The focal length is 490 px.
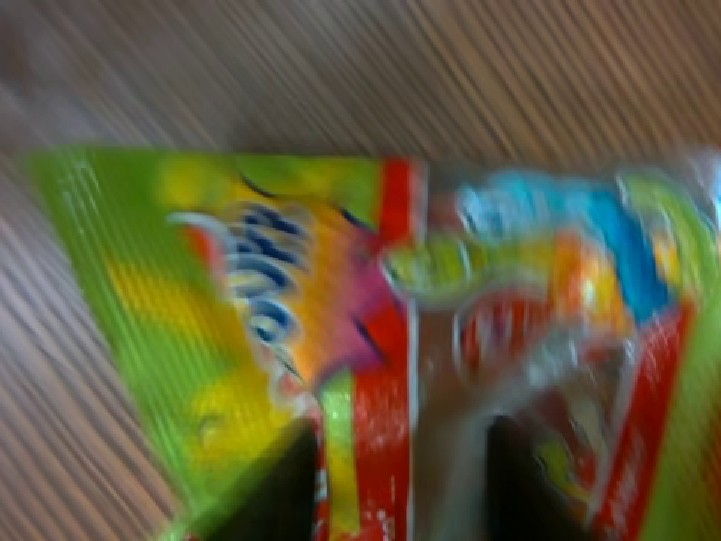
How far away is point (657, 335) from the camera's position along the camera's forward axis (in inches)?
4.43

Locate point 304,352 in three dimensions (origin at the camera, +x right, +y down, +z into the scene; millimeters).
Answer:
(-14, 21, 130)

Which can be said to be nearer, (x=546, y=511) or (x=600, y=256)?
(x=546, y=511)

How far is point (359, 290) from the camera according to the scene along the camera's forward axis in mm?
124

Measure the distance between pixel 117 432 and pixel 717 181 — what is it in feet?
0.596

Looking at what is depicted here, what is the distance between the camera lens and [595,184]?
0.113 metres

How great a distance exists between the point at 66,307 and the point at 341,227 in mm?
91

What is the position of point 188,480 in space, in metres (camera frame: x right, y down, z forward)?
(-0.051, 0.062, 0.149)

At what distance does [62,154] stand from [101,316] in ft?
0.155

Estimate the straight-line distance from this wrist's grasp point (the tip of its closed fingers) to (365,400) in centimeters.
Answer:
3.4

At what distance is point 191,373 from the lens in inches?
5.56

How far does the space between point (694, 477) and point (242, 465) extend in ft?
0.404

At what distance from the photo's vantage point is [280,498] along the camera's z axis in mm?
66

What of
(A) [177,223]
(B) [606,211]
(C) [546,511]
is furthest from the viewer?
(A) [177,223]

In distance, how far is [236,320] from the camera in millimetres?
134

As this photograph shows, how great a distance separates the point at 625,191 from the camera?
11.1cm

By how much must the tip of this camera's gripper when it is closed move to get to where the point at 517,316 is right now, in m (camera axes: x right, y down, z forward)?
(0.030, -0.023, 0.022)

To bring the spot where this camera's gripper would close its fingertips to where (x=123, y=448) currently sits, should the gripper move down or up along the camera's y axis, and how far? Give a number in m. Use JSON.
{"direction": "down", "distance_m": 0.021}

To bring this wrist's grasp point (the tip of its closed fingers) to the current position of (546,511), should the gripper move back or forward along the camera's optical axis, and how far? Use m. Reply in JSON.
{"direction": "back", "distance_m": 0.036}

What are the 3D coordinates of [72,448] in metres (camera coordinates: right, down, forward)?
(-0.090, 0.056, 0.162)

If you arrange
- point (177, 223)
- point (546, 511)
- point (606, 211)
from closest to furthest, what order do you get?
point (546, 511)
point (606, 211)
point (177, 223)

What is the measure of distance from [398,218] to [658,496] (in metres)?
0.100

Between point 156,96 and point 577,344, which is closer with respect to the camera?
point 577,344

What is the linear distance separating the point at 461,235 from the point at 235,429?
0.083 meters

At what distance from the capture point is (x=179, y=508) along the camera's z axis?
0.156 meters

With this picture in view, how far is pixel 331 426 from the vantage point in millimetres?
130

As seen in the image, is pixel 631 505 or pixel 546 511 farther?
pixel 631 505
